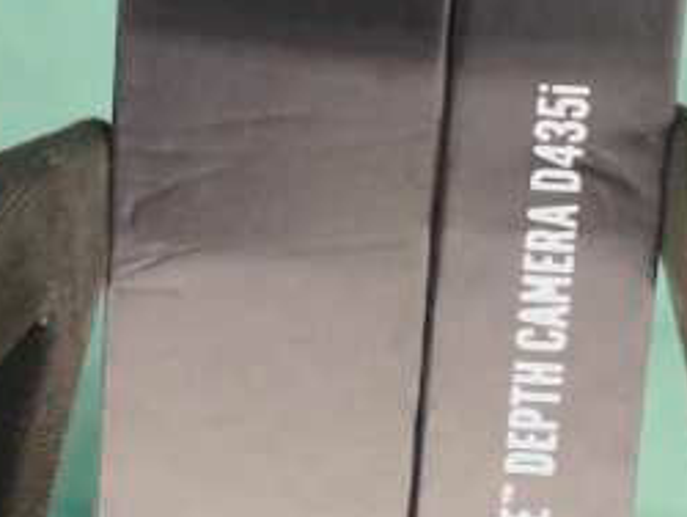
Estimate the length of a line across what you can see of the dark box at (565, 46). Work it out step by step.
Physical size ≈ 1.9 cm
Edges: (455, 37), (677, 57)
Size in pixels = sqrt((677 - 455)^2 + (57 - 37)^2) = 223 px
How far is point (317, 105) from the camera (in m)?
0.150
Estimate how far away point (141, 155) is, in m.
0.151
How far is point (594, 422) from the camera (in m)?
0.157
